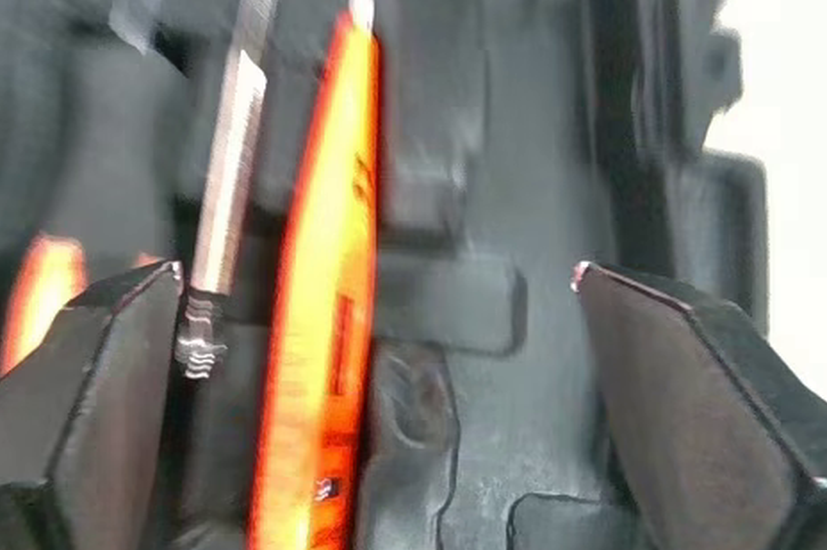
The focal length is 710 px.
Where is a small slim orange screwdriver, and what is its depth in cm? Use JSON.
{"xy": [319, 358], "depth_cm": 11.1}
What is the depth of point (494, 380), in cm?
12.9
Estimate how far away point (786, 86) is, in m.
0.164
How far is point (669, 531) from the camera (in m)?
0.080
